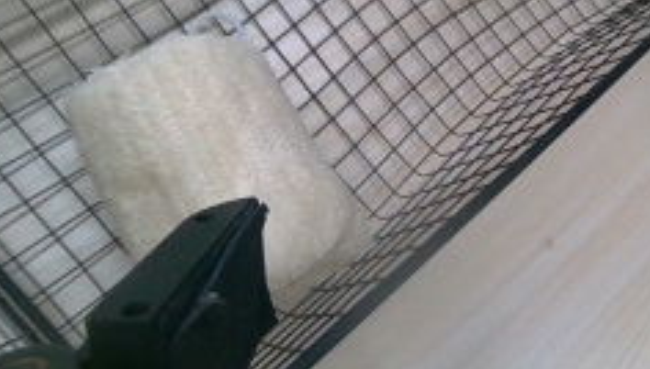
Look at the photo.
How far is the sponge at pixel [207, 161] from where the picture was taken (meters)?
0.162 m
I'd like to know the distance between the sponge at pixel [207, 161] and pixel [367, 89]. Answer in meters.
0.104 m
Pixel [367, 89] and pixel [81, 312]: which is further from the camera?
pixel [367, 89]
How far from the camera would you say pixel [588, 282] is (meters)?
0.262 m
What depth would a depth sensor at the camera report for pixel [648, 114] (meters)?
0.291 m
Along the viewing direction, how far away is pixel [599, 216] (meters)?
0.270 m
